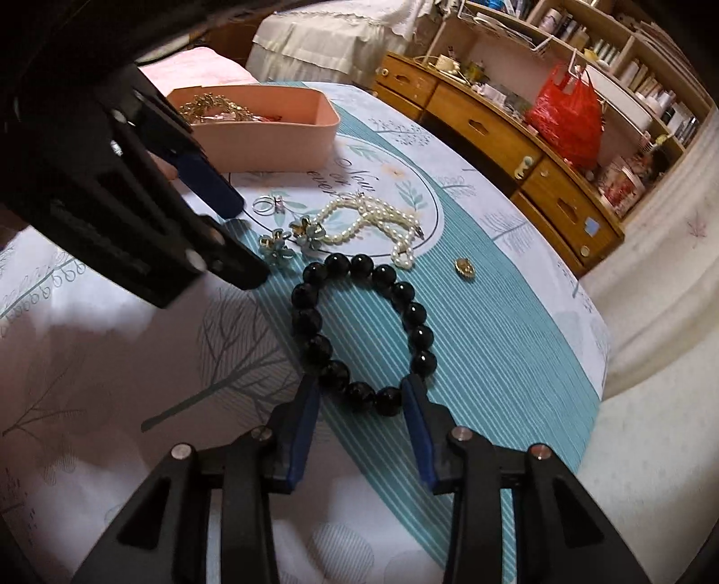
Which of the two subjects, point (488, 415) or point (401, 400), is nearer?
point (401, 400)

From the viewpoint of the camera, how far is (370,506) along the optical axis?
0.348 feet

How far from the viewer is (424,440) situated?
7.6 cm

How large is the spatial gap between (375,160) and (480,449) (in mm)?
280

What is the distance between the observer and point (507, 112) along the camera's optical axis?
69.5 centimetres

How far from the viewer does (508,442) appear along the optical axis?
0.144 metres

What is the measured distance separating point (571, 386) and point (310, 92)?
16.01 inches

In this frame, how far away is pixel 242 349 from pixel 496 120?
988 mm

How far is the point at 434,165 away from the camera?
30.4 centimetres

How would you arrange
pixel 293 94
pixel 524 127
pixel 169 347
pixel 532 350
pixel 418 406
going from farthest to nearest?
1. pixel 524 127
2. pixel 293 94
3. pixel 532 350
4. pixel 169 347
5. pixel 418 406

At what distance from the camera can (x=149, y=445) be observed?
0.087 m

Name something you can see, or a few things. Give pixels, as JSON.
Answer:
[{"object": "black bracelet", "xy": [361, 330]}]

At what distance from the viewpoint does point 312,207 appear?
7.60 inches

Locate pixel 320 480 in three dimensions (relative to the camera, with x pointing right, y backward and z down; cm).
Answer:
(-1.8, -10.7, 7.8)

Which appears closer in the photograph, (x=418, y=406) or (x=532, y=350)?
(x=418, y=406)

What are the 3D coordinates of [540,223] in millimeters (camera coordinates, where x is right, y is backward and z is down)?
(578, -716, -277)

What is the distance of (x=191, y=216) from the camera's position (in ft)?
0.245

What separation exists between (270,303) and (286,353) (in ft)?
0.099
